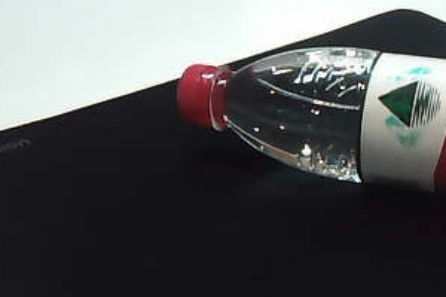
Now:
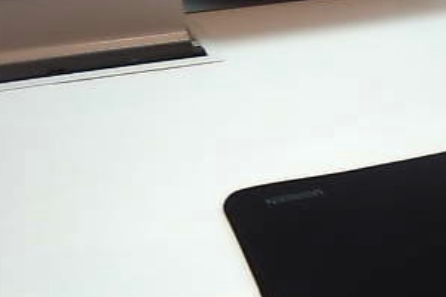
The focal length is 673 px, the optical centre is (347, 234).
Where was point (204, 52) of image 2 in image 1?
out of view
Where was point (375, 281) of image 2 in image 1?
[84, 225]
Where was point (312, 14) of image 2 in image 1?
out of view
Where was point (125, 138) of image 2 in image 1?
out of view
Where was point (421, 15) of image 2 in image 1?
out of view
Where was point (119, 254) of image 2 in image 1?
out of view
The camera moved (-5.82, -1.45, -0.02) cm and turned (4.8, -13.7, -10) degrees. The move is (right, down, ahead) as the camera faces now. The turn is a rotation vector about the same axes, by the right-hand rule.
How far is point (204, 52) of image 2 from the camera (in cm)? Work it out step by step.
In image 1: out of view, so can't triangulate
Depth ≈ 61.4 cm
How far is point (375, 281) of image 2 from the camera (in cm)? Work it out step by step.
In image 1: (84, 225)
Lens distortion: small
Without the rotation = (84, 225) rotated by (-4.8, 13.7, 10) degrees = (256, 251)
Parallax in x = 256 − 375 = -119 px
Pixels from centre = 256 − 347 = -91 px
Depth = (focal length × move right − pixels from centre × move ahead) ÷ parallax = (673 × (-5.82) − (-91) × (-0.02)) ÷ (-119) = (-3916.86 − 1.82) ÷ (-119) = -3918.68 ÷ (-119) = 32.9 cm
